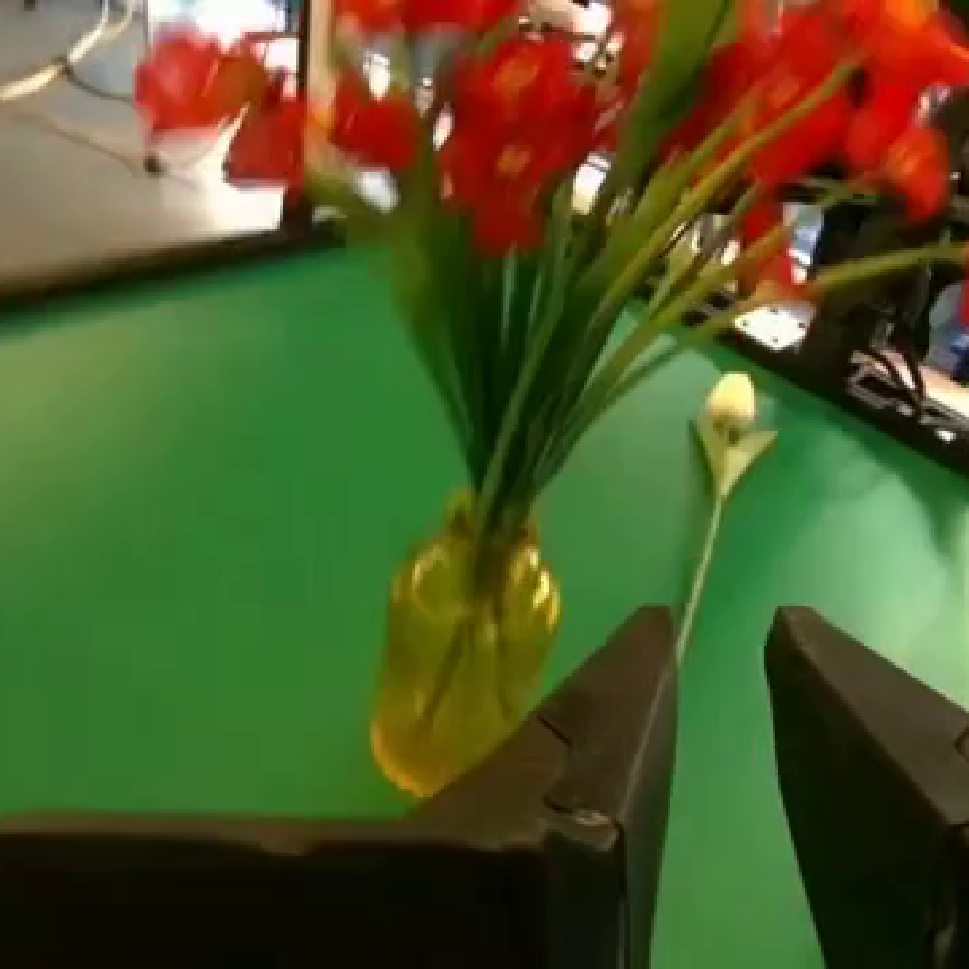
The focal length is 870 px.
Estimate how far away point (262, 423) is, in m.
0.518
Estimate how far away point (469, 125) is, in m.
0.226
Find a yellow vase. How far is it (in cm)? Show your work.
Position in the image: (461, 641)
Edge pixels: (386, 628), (540, 675)
Size in pixels = √((540 − 386)² + (675 − 628)²) = 161 px
True size ≈ 6.1 cm
Depth = focal length × true size / size in pixels = 870 × 6.1 / 161 = 33.0 cm
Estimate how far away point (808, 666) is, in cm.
8.5
